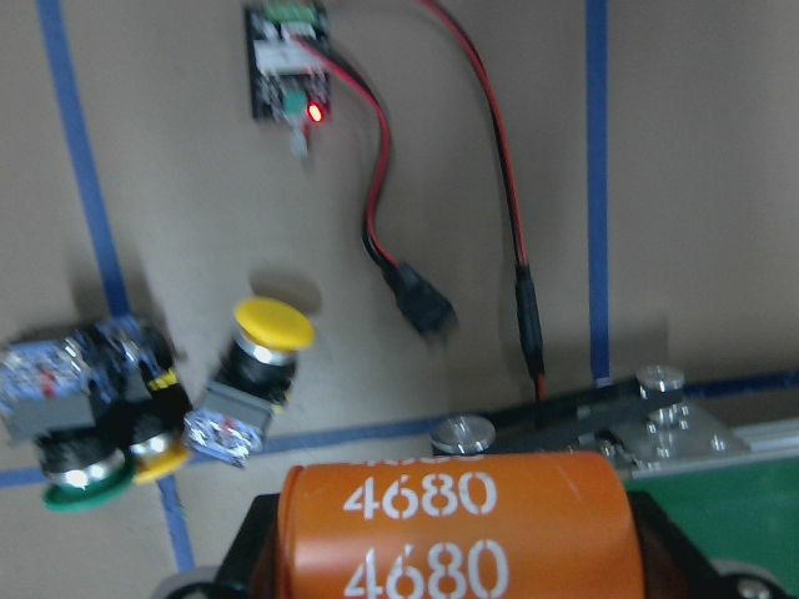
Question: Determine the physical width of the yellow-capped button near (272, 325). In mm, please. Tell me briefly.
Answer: The real-world width of the yellow-capped button near (272, 325) is close to 38 millimetres.

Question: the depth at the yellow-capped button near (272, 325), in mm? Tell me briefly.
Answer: The yellow-capped button near (272, 325) has a depth from the camera of 264 millimetres.

